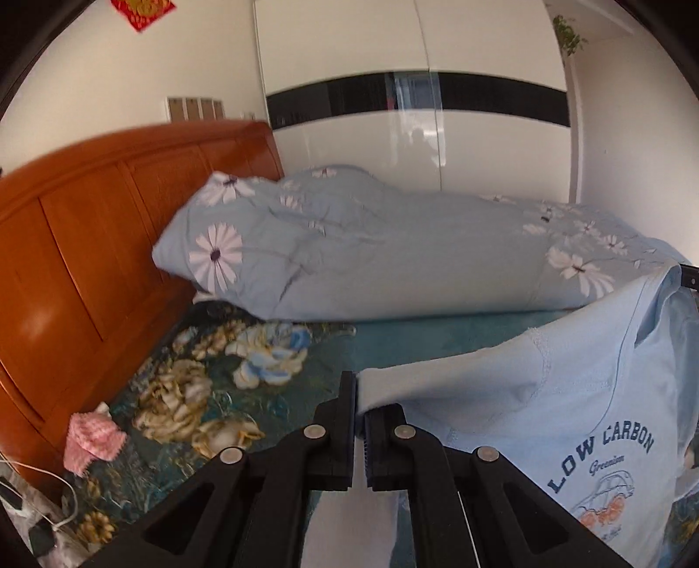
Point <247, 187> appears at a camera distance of 68.9 centimeters.
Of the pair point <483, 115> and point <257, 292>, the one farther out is point <483, 115>.
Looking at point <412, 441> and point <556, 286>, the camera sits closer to point <412, 441>.
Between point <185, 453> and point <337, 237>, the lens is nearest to point <185, 453>.
